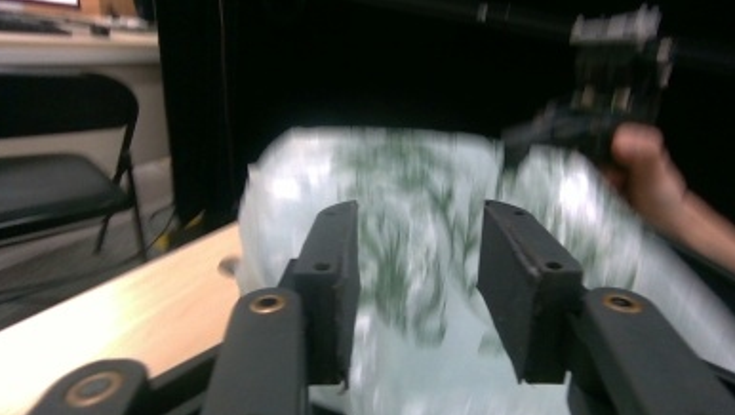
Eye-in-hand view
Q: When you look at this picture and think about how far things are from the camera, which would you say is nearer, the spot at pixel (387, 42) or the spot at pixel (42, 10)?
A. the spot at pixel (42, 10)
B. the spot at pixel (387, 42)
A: B
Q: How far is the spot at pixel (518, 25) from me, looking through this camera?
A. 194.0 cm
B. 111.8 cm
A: B
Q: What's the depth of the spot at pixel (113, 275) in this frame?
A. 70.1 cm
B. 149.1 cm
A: B
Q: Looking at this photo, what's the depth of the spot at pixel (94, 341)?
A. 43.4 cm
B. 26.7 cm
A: A
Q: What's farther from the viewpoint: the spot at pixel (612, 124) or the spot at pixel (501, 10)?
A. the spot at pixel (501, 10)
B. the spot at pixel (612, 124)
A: A
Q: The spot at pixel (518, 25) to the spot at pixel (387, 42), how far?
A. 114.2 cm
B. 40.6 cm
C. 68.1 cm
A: B
